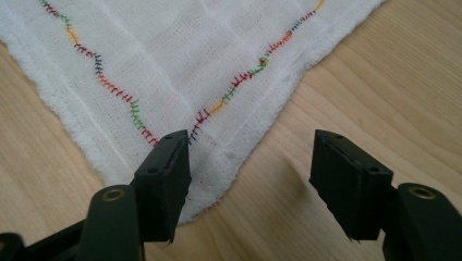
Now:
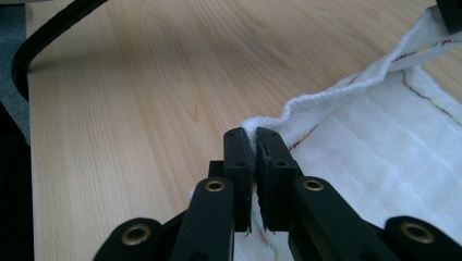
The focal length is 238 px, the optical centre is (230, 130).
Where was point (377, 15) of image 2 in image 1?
out of view
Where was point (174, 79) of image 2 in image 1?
out of view
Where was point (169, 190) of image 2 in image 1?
out of view
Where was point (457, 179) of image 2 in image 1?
out of view
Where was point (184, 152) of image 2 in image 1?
out of view
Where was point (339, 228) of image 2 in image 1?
on the gripper
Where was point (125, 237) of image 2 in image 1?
on the gripper
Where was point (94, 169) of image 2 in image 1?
out of view
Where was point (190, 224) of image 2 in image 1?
on the gripper
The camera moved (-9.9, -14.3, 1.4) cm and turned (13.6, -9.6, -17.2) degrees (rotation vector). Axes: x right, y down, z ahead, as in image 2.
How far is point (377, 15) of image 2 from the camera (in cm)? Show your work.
Same point in image 1: out of view, so can't triangulate
Estimated depth: about 33.0 cm
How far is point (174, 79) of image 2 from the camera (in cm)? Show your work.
Same point in image 1: out of view, so can't triangulate
Estimated depth: about 23.1 cm
